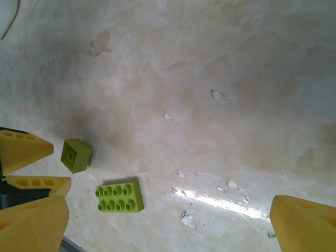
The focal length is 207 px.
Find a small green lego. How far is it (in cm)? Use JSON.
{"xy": [76, 155], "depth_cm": 24.5}
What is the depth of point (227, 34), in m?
0.158
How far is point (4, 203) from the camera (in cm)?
16.5
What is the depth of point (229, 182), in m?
0.165
